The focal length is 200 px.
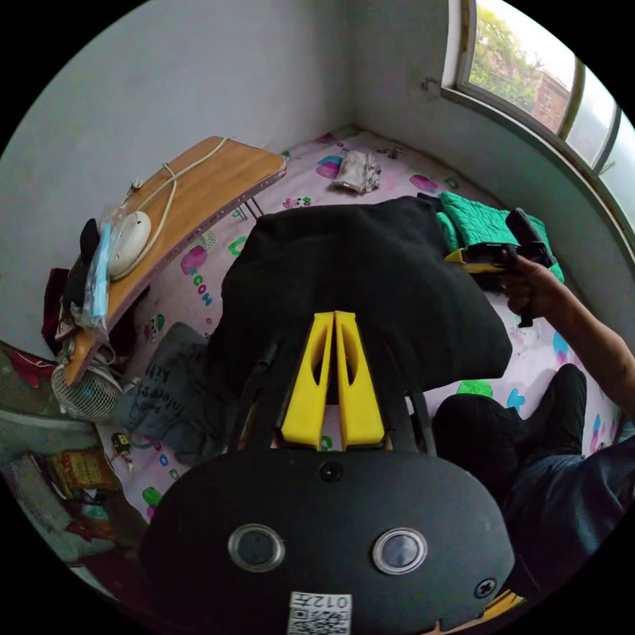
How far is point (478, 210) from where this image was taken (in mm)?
670

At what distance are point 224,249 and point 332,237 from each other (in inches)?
32.44

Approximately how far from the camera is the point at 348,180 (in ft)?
3.185

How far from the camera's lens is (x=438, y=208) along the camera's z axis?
767mm

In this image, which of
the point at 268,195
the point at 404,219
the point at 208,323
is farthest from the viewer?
the point at 268,195

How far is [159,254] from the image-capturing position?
35.3cm

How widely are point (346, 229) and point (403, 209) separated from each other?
0.150m

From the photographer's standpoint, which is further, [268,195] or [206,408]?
[268,195]

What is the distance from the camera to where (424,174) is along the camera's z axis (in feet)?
3.399

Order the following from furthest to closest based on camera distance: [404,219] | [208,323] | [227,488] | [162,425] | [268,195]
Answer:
1. [268,195]
2. [208,323]
3. [162,425]
4. [404,219]
5. [227,488]

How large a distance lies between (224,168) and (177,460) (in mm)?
1078

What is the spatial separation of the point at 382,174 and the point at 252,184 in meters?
1.067

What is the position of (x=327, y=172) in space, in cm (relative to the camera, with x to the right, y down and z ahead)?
(5.9, -91.7, 108.9)

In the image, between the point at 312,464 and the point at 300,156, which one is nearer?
the point at 312,464

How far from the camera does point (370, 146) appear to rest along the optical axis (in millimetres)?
1185

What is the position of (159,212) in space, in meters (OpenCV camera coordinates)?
(-0.423, -0.279, 0.402)

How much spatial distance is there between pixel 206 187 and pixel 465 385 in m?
1.064

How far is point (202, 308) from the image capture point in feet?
2.790

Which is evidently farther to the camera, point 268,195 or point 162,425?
point 268,195

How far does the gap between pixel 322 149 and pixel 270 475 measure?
5.630 ft

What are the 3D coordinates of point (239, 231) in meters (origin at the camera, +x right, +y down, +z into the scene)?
(-0.414, -0.453, 0.980)

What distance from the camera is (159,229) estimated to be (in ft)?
1.216

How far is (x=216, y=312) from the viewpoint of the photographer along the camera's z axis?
837 millimetres
